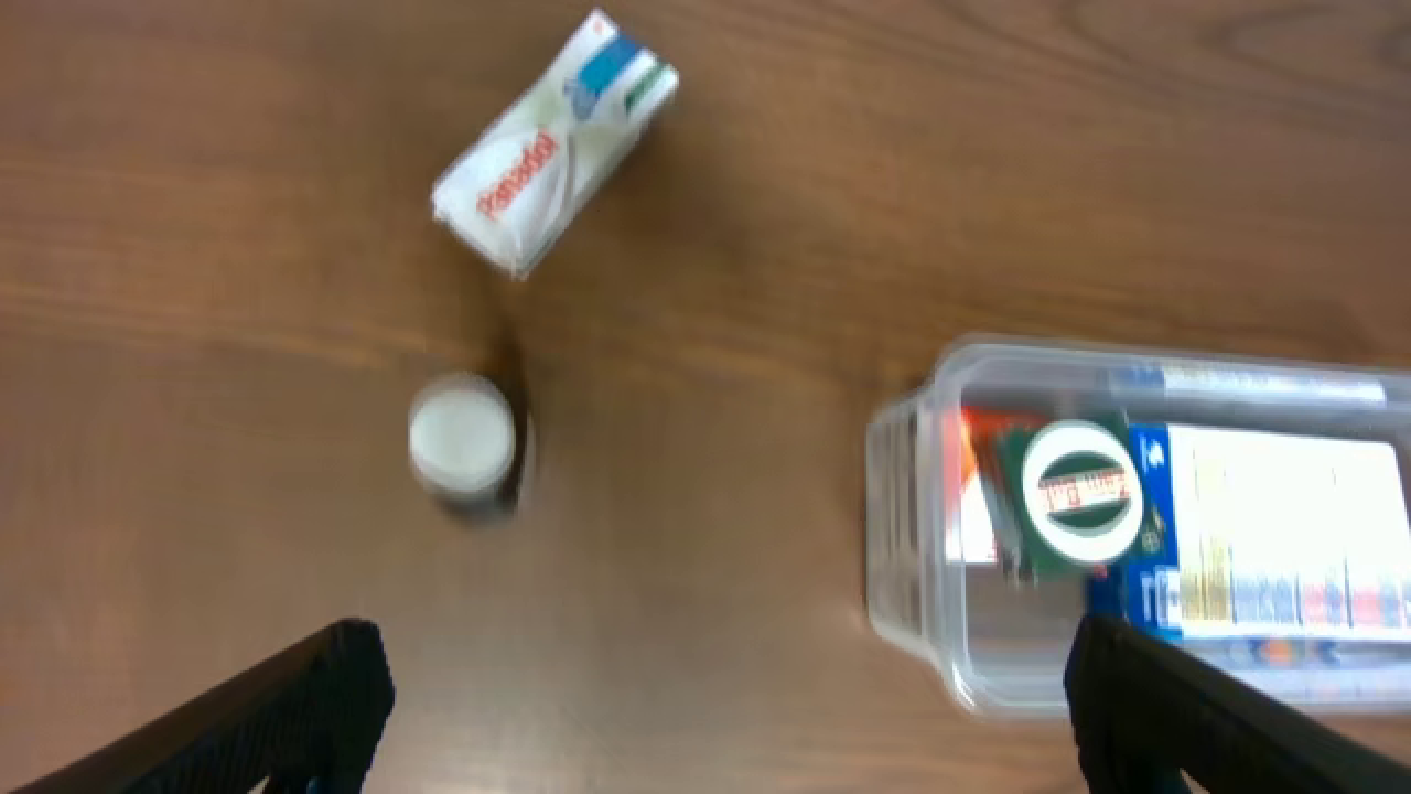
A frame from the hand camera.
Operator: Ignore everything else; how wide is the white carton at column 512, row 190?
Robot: 5.0cm.
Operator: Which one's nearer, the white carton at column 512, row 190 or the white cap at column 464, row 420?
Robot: The white cap.
